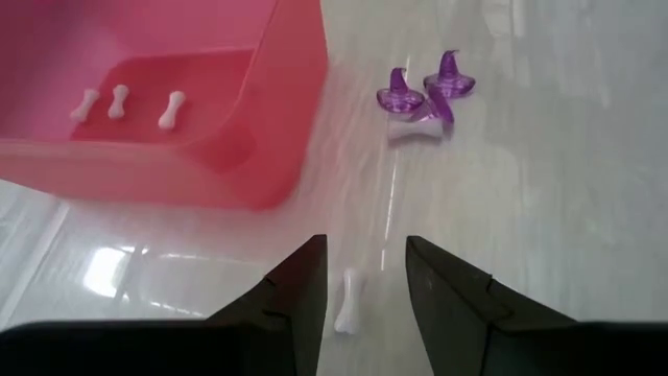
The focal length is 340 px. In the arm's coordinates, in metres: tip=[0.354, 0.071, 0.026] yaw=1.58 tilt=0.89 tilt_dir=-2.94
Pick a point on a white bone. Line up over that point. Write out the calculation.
White bone: pixel (348, 301)
Going straight down, the gripper lands at: (380, 275)
Offset right in the picture ≈ -0.013 m
Offset up in the picture ≈ -0.009 m
Picture right, in the arm's axes = (cos(yaw), sin(yaw)) = (cos(1.58), sin(1.58)) = (-0.009, 1.000)
Picture up, in the arm's axes = (-sin(yaw), cos(yaw)) = (-1.000, -0.009)
Move = offset right × picture right + offset up × picture up = -0.013 × (-0.009, 1.000) + (-0.009) × (-1.000, -0.009) = (0.009, -0.013) m
Target = tip + move = (0.354, 0.071) + (0.009, -0.013) = (0.363, 0.058) m
Distance to move = √(0.009² + (-0.013)²) = 0.016 m
Already lined up (within 0.02 m)? 0.016 < 0.02, so yes
